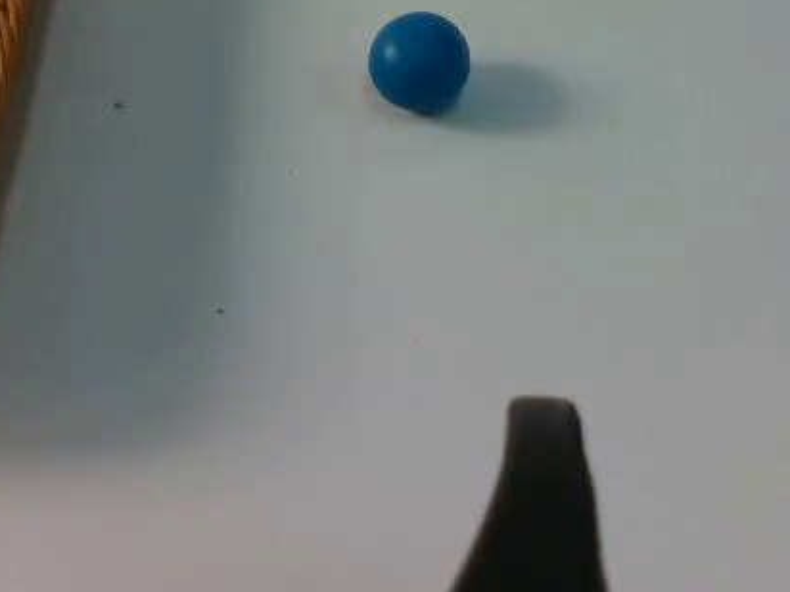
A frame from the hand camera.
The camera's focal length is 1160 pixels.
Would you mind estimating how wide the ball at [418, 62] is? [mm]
44
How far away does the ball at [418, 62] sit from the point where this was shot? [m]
0.490
